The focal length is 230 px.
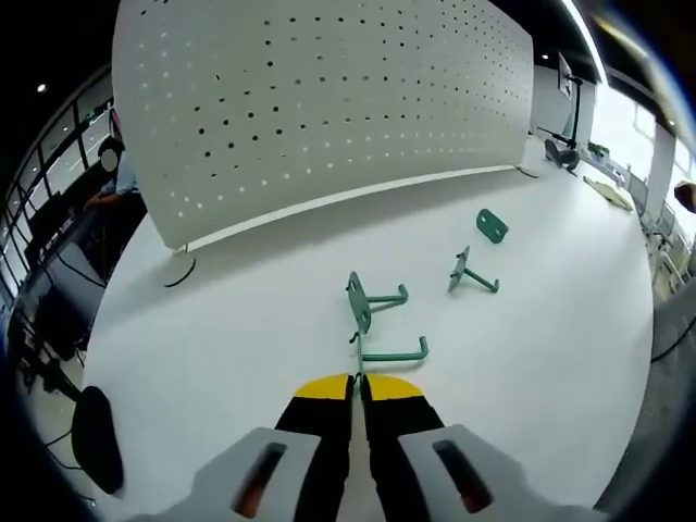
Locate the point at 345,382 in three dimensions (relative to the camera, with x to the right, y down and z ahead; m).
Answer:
(-0.004, 0.051, 0.093)

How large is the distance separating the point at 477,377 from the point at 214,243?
28.5cm

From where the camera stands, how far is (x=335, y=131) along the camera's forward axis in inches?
8.83

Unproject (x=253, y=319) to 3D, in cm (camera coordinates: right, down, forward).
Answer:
(-7.4, 3.9, 15.8)

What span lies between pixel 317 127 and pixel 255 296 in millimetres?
182

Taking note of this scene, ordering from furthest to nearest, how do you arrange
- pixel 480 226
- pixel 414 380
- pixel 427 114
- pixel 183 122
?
pixel 427 114
pixel 480 226
pixel 183 122
pixel 414 380

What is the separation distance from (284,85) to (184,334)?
24.6cm

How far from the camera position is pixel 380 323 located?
0.497ft

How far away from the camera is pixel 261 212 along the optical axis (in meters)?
0.247

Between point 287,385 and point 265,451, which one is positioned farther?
point 287,385

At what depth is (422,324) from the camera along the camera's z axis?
149 millimetres

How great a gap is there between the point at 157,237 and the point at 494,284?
444 millimetres

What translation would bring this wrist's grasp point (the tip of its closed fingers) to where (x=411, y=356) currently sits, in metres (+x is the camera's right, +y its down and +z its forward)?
(0.037, 0.002, 0.001)

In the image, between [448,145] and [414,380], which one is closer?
[414,380]

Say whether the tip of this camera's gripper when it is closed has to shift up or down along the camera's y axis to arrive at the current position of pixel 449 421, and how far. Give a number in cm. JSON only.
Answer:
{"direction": "down", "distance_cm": 3.6}

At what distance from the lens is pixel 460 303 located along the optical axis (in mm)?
158

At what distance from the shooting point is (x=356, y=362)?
0.432 ft

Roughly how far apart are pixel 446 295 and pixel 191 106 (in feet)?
0.935

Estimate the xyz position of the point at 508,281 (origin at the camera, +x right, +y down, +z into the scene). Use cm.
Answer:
(13.7, 1.3, 17.0)

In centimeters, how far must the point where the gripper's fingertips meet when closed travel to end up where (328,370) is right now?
1.8

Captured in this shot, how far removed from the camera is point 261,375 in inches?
4.93

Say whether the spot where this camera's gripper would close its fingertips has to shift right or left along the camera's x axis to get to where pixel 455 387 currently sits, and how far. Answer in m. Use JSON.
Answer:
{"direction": "right", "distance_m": 0.063}

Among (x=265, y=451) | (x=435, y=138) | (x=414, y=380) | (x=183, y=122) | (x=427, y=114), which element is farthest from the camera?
(x=435, y=138)

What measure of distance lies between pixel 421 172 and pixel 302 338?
0.287 m

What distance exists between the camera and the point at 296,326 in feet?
0.500

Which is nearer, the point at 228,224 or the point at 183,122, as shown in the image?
the point at 183,122

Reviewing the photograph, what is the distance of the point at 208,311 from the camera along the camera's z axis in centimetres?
16.3
